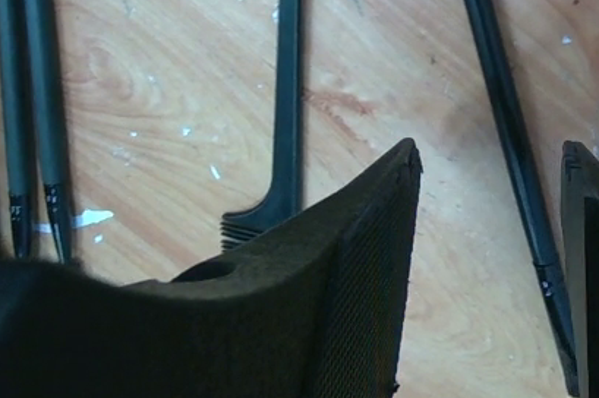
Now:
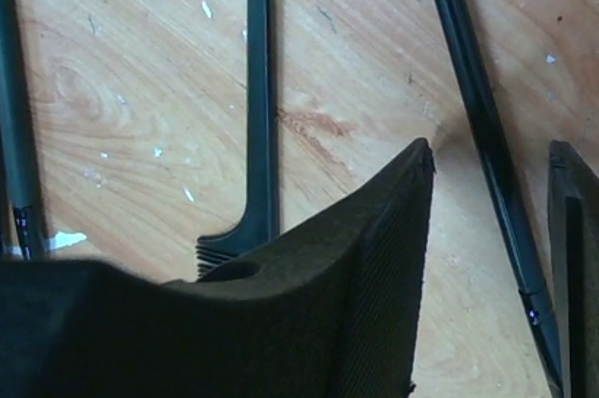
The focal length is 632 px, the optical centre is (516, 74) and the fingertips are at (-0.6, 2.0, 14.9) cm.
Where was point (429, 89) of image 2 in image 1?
[451, 70]
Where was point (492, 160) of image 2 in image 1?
[511, 136]
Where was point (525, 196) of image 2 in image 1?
[540, 172]
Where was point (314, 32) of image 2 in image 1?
[341, 15]
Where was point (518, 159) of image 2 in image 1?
[534, 137]
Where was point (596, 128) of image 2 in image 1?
out of view
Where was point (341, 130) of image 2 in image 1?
[365, 109]
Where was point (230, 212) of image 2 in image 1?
[255, 190]
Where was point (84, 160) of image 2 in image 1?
[113, 139]
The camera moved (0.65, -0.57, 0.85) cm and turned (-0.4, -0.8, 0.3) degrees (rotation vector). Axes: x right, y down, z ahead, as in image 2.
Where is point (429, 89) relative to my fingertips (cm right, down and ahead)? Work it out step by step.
Same point in image 1: (451, 70)
Lens distortion: small
Corrected for the turn = (451, 70) rotated by (0.4, 0.8, -0.3) degrees = (460, 66)
Shift in x = 460 − 429 = 31 px
Pixels from centre = 460 − 516 = -56 px
Depth = (focal length × move right − pixels from centre × move ahead) / shift = (632 × 0.65 − (-56) × 0.85) / 31 = (410.8 − (-47.6)) / 31 = 458.4 / 31 = 14.8 cm
Right of the camera = (x − centre x) × depth / focal length = (429 − 516) × 14.8 / 632 = -2.0 cm
Down from the camera = (y − centre y) × depth / focal length = (89 − 74) × 14.8 / 632 = 0.4 cm
From the fingertips = (right, down, depth) − fingertips = (-2.0, 0.4, 14.8) − (-0.6, 2.0, 14.9) = (-1.4, -1.6, -0.1) cm
If I closed now, would that point be between the fingertips? maybe
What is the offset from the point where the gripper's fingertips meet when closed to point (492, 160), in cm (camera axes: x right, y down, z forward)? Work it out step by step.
Same point in image 1: (511, 136)
Lens distortion: small
Corrected for the turn = (511, 136) rotated by (0.4, 0.8, -0.3) degrees = (520, 132)
Shift in x = 520 − 492 = 28 px
Pixels from centre = 520 − 516 = 4 px
Depth = (focal length × move right − pixels from centre × move ahead) / shift = (632 × 0.65 − 4 × 0.85) / 28 = (410.8 − 3.4) / 28 = 407.4 / 28 = 14.5 cm
Right of the camera = (x − centre x) × depth / focal length = (492 − 516) × 14.5 / 632 = -0.6 cm
Down from the camera = (y − centre y) × depth / focal length = (160 − 74) × 14.5 / 632 = 2.0 cm
From the fingertips = (right, down, depth) − fingertips = (-0.6, 2.0, 14.5) − (-0.6, 2.0, 14.9) = (0.0, 0.0, -0.4) cm
If I closed now, would that point be between the fingertips? yes
